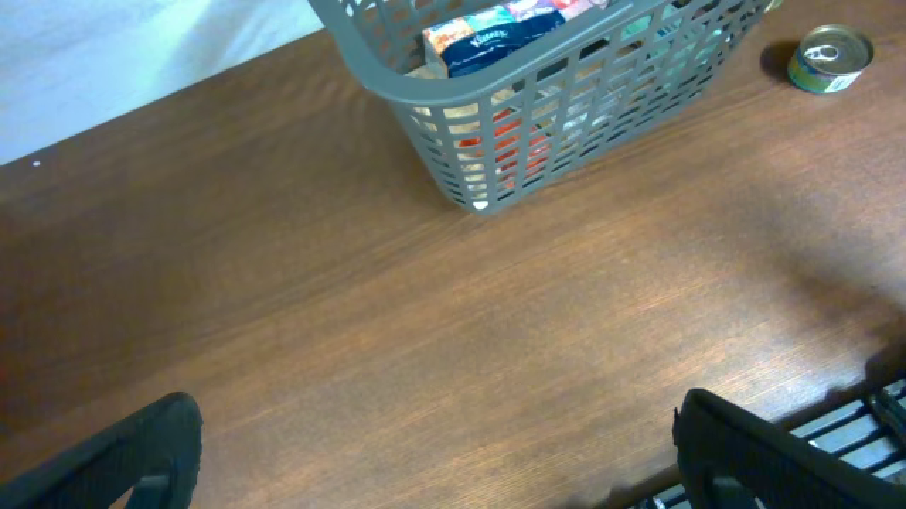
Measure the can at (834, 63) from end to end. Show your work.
Real size ≈ 7.5 cm
Edges: (803, 40), (856, 79)
Size in pixels = sqrt((856 - 803)^2 + (79 - 40)^2) = 66 px
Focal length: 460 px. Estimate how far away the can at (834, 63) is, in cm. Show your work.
Distance from the camera = focal length * real size / size in pixels = 460 * 7.5 / 66 = 52.3 cm
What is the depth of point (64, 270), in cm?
60.5
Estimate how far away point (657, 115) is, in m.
0.531
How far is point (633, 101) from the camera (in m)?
0.456
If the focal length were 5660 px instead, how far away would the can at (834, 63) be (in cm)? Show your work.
Distance from the camera = focal length * real size / size in pixels = 5660 * 7.5 / 66 = 643.2 cm
